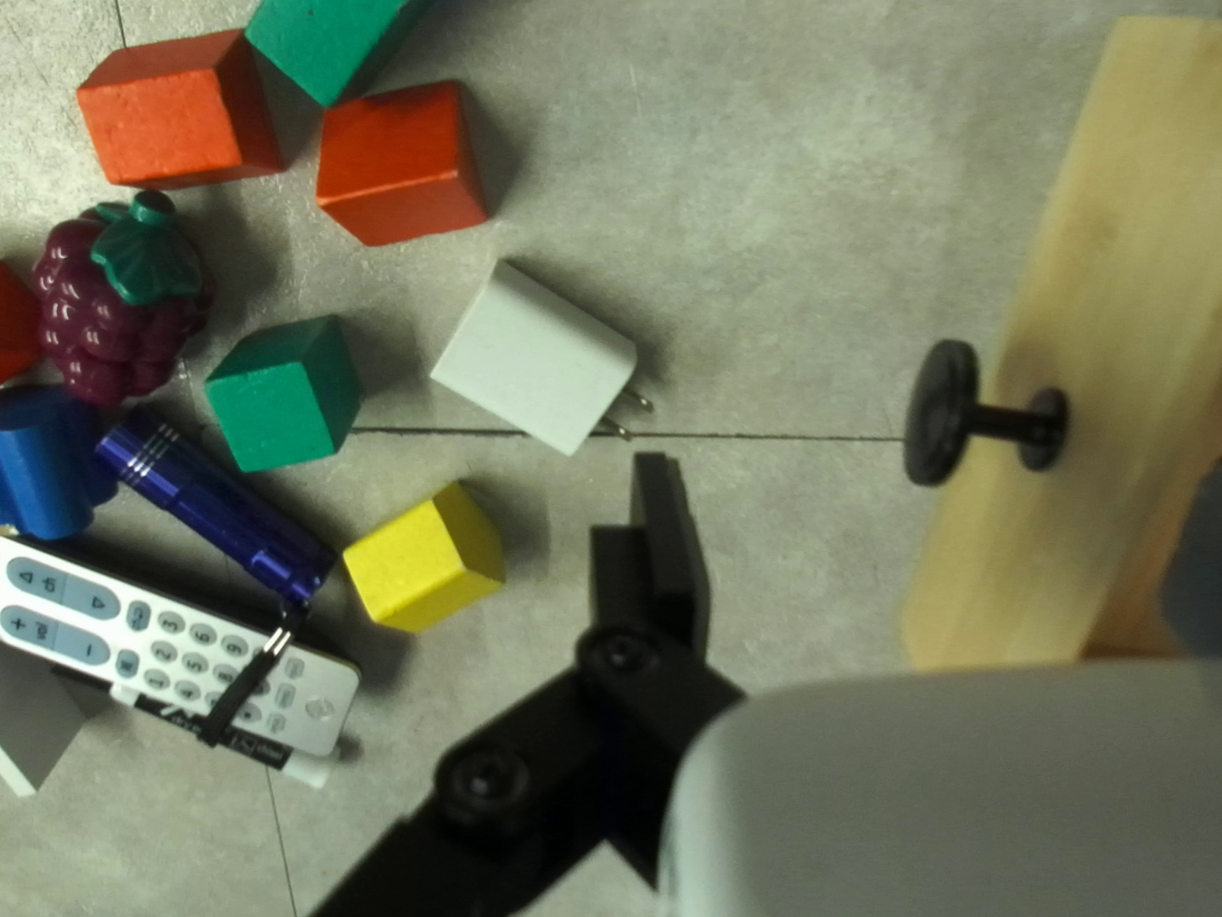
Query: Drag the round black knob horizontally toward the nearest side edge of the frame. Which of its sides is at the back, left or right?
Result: left
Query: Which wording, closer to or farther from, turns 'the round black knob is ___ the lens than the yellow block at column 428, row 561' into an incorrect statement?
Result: farther from
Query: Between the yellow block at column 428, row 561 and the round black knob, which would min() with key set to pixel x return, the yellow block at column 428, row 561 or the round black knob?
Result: the yellow block
